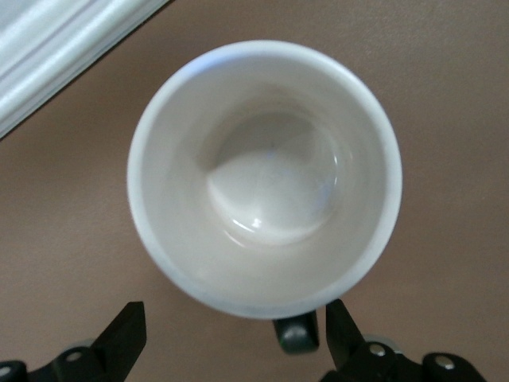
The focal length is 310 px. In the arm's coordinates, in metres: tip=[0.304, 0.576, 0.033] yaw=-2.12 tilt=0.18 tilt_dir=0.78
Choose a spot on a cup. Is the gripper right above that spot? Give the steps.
Cup: pixel (264, 166)
Where the gripper would land: (249, 278)
Error right in the picture ≈ 0.012 m
Error up in the picture ≈ 0.073 m
Picture right, in the arm's axes = (cos(yaw), sin(yaw)) = (cos(-2.12), sin(-2.12)) = (-0.522, -0.853)
Picture up, in the arm's axes = (-sin(yaw), cos(yaw)) = (0.853, -0.522)
Move = error right × picture right + error up × picture up = 0.012 × (-0.522, -0.853) + 0.073 × (0.853, -0.522) = (0.056, -0.048) m
Goal = tip + move = (0.304, 0.576) + (0.056, -0.048) = (0.360, 0.528) m
Distance to move = √(0.056² + (-0.048)²) = 0.074 m
Lined up (within 0.02 m)? 0.074 ≥ 0.02, so no
